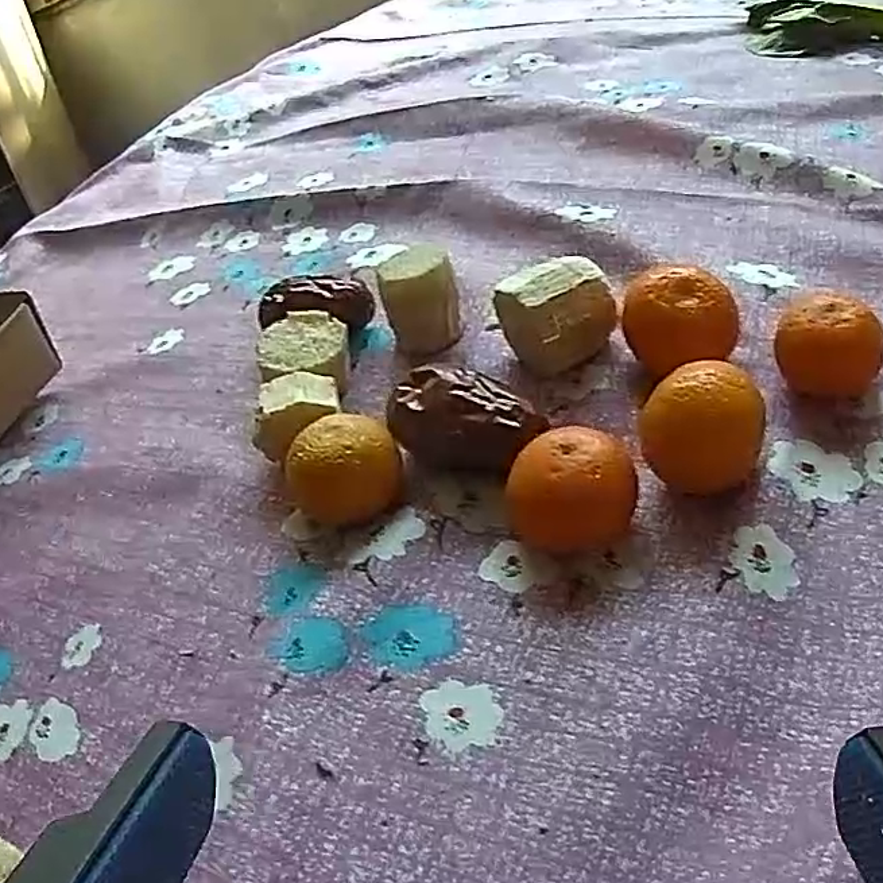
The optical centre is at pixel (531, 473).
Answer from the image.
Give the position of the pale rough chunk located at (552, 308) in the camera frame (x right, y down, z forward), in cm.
[0.9, -5.8, 24.8]
